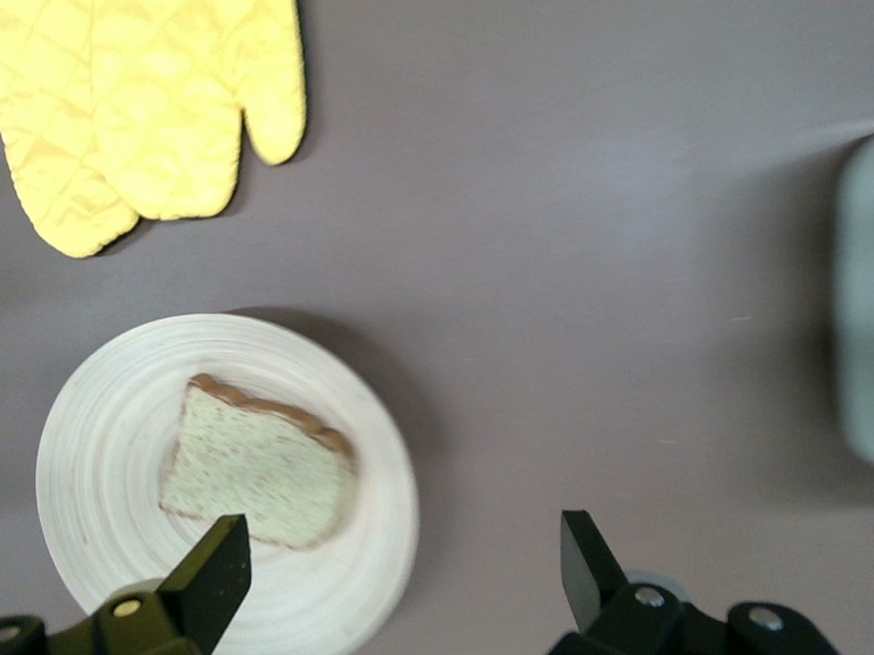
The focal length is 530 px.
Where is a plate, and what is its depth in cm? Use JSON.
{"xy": [320, 601], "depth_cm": 42.4}
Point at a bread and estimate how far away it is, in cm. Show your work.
Pixel: (260, 457)
Endpoints: (177, 440), (354, 494)
Size in the image = √((354 - 177)² + (494 - 440)²) = 185 px
Actual size ≈ 14.2 cm
Distance = focal length · actual size / size in the image = 530 · 14.2 / 185 = 40.7 cm
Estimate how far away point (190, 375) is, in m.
0.404
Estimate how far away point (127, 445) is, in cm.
42.3
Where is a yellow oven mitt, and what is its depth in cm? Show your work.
Pixel: (178, 64)
Endpoints: (94, 109), (303, 109)
Size in the image = 303 - 94 = 209 px
Actual size ≈ 15.8 cm
Distance = focal length · actual size / size in the image = 530 · 15.8 / 209 = 40.1 cm
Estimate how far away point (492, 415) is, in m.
0.420
